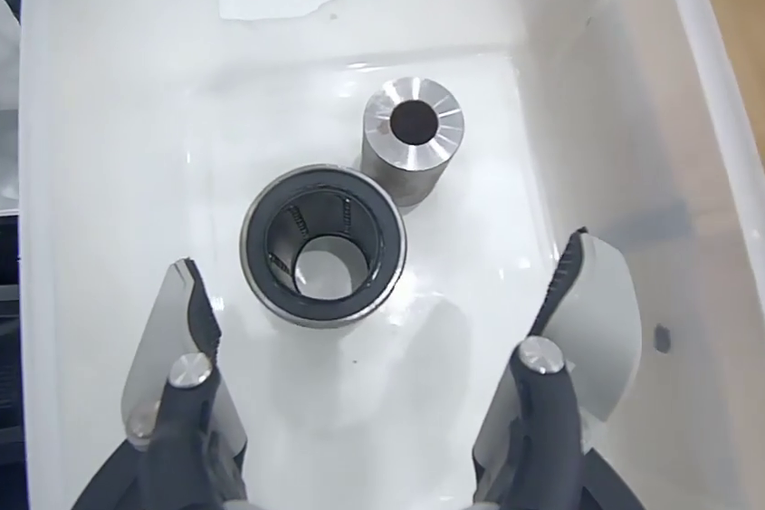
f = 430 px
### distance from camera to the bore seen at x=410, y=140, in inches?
6.3 inches

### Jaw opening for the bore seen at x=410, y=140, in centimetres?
1.8 centimetres

